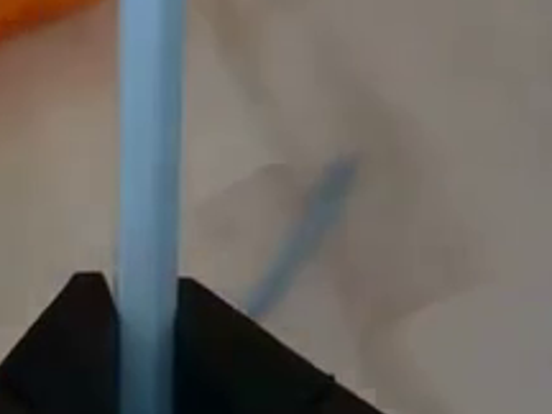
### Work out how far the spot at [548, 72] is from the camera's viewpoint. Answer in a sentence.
Seen from the camera, the spot at [548, 72] lies at a depth of 366 mm.

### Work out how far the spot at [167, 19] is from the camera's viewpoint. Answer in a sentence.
Seen from the camera, the spot at [167, 19] lies at a depth of 92 mm.

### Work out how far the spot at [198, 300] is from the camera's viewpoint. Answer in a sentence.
Seen from the camera, the spot at [198, 300] lies at a depth of 97 mm.

